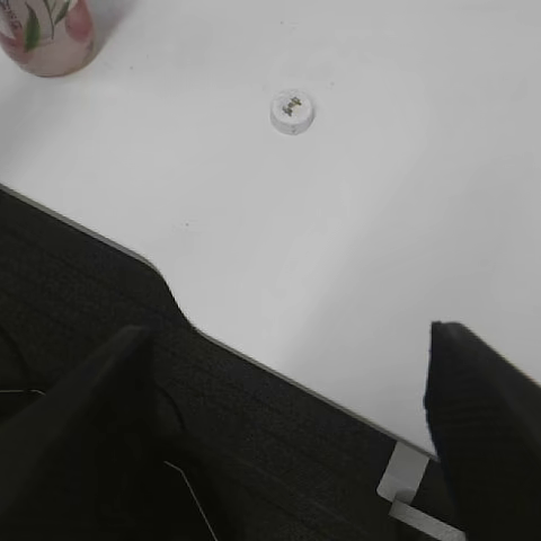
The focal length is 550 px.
[request] What is the remaining forward travel for the fingers to reach the cap seen at (292, 111)? Use mm. Number only.
[reply] 286
